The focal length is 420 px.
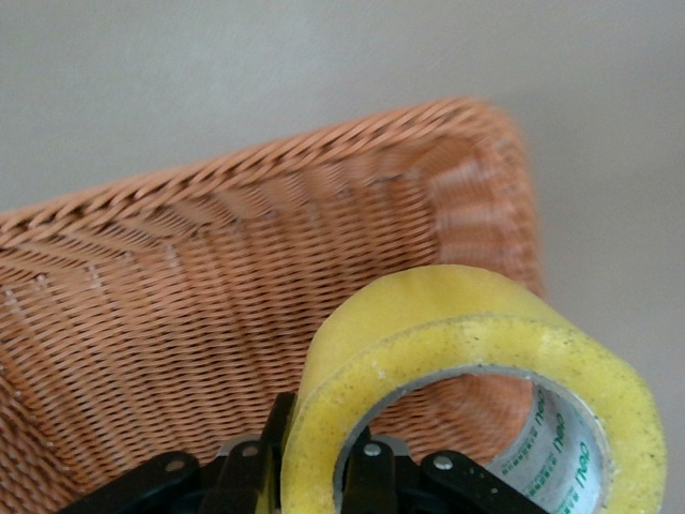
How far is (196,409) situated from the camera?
276mm

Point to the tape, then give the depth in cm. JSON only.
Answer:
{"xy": [471, 332], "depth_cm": 11.0}

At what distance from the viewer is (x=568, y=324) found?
0.115 meters

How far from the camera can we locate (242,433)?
0.286 m

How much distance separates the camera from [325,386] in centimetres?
11.4

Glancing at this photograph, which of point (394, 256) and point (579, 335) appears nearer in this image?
point (579, 335)

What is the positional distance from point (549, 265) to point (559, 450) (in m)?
0.164

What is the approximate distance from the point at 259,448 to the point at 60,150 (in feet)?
0.649

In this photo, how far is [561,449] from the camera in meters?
0.146

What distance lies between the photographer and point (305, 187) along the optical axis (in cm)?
21.6

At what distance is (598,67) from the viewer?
0.249 meters

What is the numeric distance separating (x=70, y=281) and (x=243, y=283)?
9.8 cm

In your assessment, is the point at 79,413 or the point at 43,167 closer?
the point at 43,167

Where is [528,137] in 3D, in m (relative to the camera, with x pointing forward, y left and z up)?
(0.255, -0.113, 0.077)

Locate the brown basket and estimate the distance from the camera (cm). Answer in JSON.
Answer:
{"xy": [213, 278], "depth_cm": 25.1}

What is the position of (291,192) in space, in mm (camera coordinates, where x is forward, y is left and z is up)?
(217, 28, 36)

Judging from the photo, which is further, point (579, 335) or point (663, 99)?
point (663, 99)

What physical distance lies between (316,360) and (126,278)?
162 millimetres

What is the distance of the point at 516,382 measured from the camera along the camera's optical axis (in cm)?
24.3
